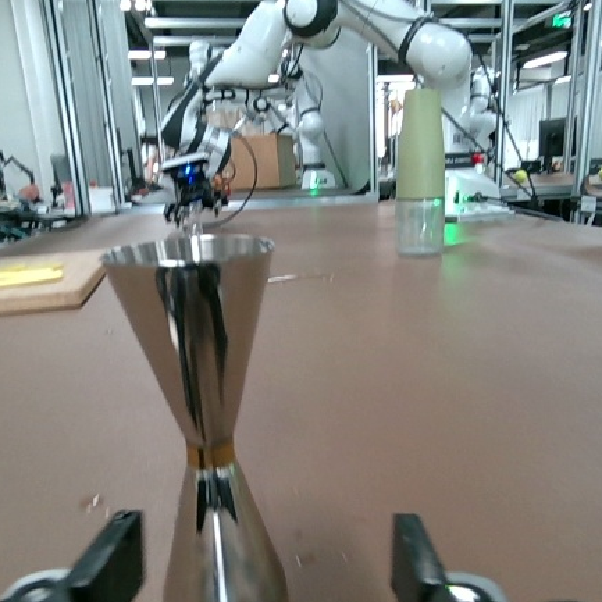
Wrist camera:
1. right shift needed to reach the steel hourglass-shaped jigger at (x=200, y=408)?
no
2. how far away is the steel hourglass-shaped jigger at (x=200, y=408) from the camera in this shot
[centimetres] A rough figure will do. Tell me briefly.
14 centimeters, roughly.
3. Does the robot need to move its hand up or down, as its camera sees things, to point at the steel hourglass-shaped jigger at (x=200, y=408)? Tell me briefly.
Shift up.
